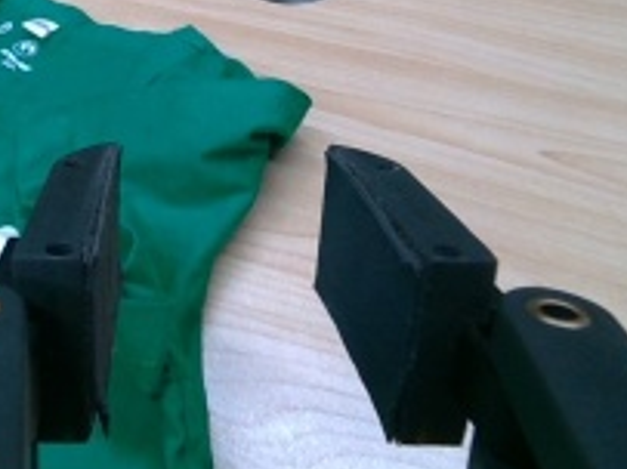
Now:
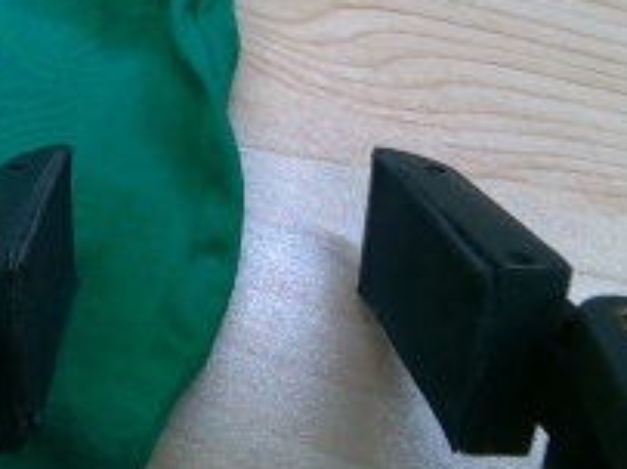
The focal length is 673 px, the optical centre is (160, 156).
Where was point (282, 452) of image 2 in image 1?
out of view
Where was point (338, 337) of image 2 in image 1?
out of view
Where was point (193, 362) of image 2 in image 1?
out of view
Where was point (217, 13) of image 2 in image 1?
[198, 426]
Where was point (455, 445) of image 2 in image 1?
on the gripper
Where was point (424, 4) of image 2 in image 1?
[352, 405]
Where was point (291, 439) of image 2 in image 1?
out of view
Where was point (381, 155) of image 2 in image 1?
on the gripper
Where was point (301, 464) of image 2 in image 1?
out of view
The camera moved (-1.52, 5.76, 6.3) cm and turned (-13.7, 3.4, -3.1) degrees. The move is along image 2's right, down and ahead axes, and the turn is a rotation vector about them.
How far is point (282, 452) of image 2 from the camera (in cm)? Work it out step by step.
Same point in image 1: out of view, so can't triangulate
Depth ~ 9.6 cm
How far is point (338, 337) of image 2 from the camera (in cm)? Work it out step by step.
Same point in image 1: out of view, so can't triangulate
Depth ~ 10.4 cm
